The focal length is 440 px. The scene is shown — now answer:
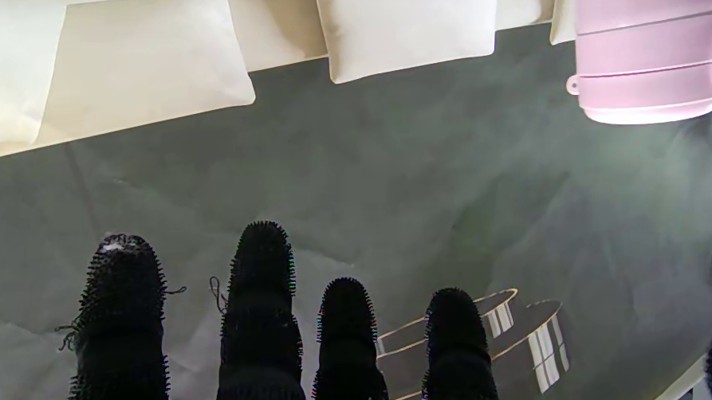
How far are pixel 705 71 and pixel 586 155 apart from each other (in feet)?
2.521

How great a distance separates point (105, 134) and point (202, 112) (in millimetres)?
116

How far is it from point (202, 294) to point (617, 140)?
0.864 m

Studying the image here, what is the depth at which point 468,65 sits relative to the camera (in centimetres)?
74.6

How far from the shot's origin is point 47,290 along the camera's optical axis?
51.0cm

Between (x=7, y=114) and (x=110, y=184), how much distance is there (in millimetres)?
125

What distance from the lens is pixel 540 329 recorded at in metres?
0.878

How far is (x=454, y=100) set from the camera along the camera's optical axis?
74.7 centimetres

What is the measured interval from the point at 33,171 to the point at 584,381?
1040 millimetres

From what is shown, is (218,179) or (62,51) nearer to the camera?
(62,51)

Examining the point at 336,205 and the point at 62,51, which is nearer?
the point at 62,51

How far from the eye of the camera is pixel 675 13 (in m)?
0.183

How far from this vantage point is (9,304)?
1.619ft

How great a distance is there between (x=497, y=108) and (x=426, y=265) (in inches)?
12.25

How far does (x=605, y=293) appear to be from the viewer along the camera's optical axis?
3.139 feet

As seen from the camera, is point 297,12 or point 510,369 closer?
point 297,12

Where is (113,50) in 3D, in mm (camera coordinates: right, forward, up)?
(-285, 503, 176)

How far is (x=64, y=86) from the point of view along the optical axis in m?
0.485

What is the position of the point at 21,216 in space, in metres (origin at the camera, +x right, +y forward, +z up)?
(-0.380, 0.487, -0.018)

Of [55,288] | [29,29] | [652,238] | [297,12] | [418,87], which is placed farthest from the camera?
[652,238]

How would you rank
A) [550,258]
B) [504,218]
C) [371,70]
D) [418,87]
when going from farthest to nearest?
[550,258]
[504,218]
[418,87]
[371,70]

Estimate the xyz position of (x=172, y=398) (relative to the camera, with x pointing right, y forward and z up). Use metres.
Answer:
(-0.251, 0.596, -0.271)

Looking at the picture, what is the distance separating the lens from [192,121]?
1.826 ft
